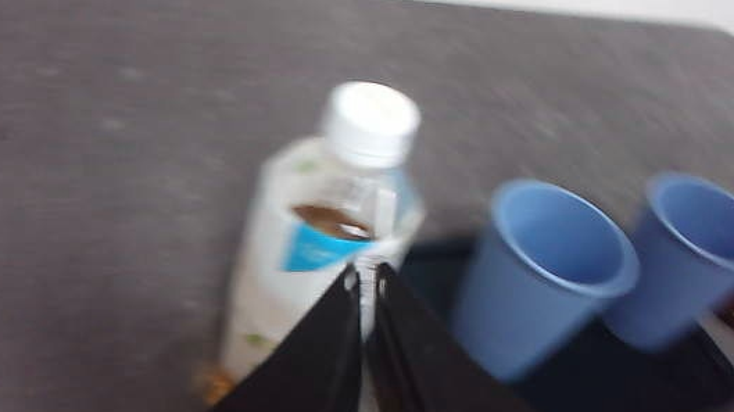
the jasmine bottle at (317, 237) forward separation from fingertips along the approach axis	9.0 cm.
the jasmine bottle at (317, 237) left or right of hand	Left.
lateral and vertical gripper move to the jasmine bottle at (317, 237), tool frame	Left 1.9 cm, then down 4.2 cm.
